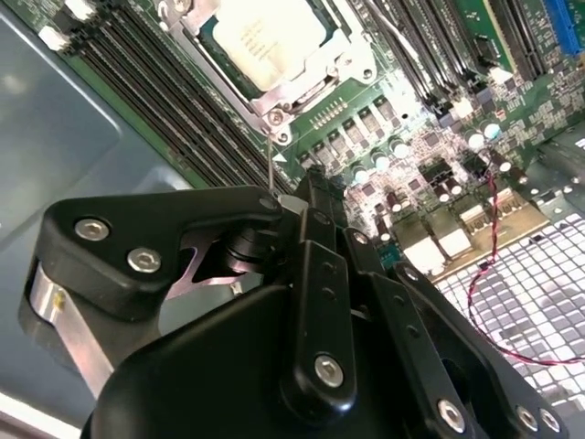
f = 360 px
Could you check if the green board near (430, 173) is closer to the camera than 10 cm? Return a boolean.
False
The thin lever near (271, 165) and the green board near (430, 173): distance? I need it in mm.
I'd say 95 mm.
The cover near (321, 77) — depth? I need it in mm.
The depth is 181 mm.
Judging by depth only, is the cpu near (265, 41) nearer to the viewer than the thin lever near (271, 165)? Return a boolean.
True
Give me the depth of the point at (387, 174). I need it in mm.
Maybe 217 mm.
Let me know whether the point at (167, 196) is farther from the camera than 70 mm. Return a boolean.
True
